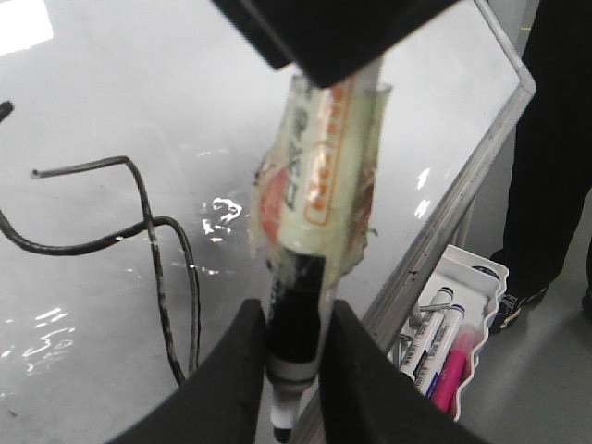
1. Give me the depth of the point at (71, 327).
15.0 centimeters
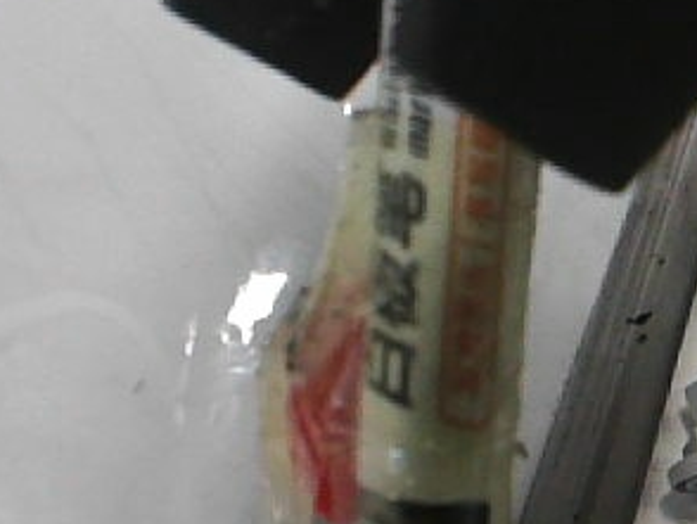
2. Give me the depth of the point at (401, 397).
10.4 centimeters
